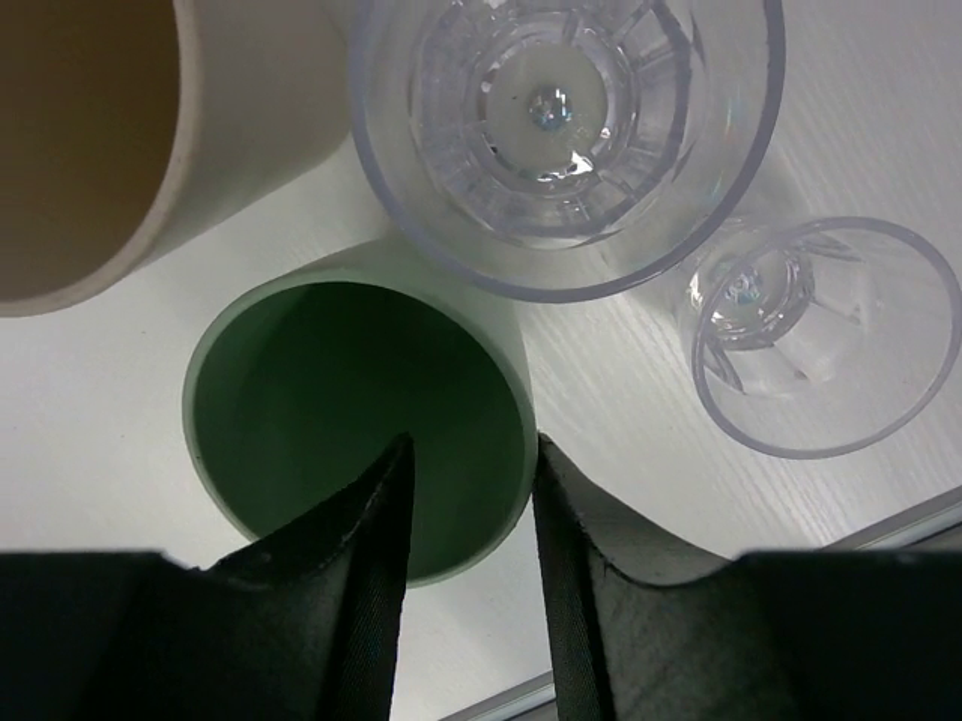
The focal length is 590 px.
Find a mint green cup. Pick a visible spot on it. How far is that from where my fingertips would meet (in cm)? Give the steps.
Where the fingertips would meet: pixel (470, 444), depth ≈ 14.9 cm
Mint green cup: pixel (358, 349), depth ≈ 19.7 cm
Ahead = object depth - fingertip depth = 19.7 - 14.9 = 4.8 cm
Right of the fingertips ≈ -3.8 cm
Down from the fingertips ≈ -2.5 cm
Distance = √(ahead² + right² + down²) = √(4.8² + (-3.8)² + (-2.5)²) = 6.6 cm
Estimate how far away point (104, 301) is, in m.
0.230
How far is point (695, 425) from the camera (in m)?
0.232
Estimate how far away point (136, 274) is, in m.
0.225
